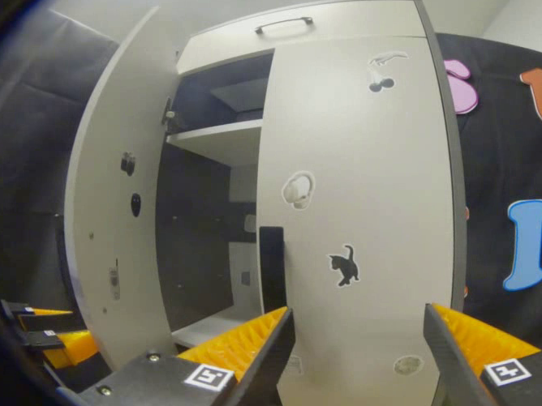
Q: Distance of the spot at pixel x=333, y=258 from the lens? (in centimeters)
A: It's about 32.9 cm away.
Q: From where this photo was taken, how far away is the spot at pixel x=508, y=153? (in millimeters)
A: About 483 mm from the camera.
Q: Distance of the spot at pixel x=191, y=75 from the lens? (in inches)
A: 19.2 in.
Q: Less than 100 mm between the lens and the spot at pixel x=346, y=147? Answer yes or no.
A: no
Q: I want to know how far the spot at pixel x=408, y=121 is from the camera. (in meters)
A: It's 0.300 m away.
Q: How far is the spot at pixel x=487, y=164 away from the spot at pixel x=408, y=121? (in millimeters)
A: About 448 mm.
